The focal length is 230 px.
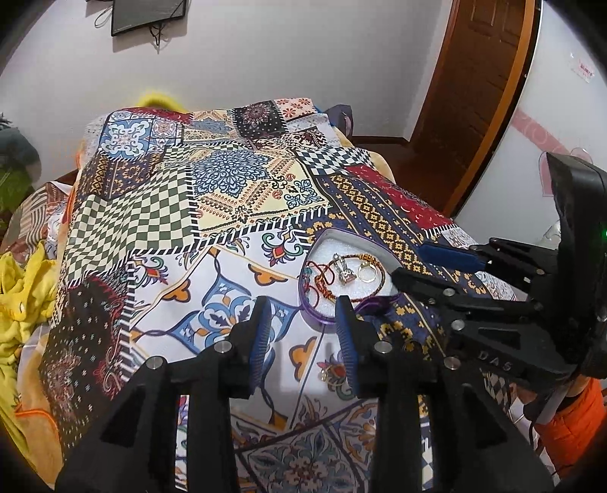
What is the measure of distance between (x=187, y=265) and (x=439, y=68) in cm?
223.0

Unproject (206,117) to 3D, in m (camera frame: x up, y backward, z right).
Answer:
(0.400, -0.610, -0.307)

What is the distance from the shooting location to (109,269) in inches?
7.86

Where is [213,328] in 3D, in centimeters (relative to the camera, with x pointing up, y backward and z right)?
(-7.4, -18.3, -8.0)

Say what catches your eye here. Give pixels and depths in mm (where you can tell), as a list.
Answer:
- ring [366,273]
- tin [315,322]: 198 mm
- charm [343,271]: 217 mm

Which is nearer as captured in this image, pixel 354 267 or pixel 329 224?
pixel 354 267

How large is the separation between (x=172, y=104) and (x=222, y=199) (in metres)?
1.199

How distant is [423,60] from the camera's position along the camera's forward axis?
1320 mm

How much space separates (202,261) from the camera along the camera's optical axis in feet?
0.755

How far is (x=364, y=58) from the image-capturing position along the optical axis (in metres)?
1.214

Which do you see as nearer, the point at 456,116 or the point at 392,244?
the point at 392,244

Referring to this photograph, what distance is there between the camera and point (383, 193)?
33.3cm

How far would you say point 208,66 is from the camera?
3.005 ft

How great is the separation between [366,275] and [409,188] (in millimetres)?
1601

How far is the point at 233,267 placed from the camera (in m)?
0.234

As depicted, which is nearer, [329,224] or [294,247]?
[294,247]

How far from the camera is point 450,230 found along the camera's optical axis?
1.020 ft

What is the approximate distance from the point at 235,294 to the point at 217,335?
47 millimetres
